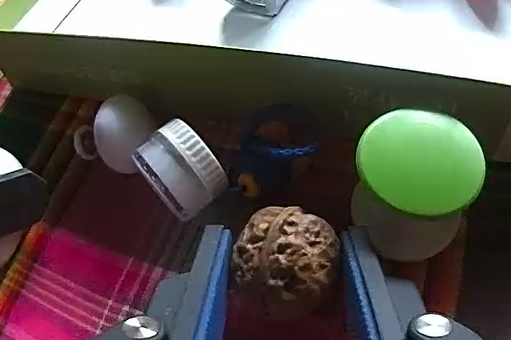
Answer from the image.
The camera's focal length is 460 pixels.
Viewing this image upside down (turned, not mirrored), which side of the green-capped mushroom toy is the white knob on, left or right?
right

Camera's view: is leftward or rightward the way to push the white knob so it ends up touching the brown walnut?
rightward

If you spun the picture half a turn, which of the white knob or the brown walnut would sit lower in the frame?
the white knob

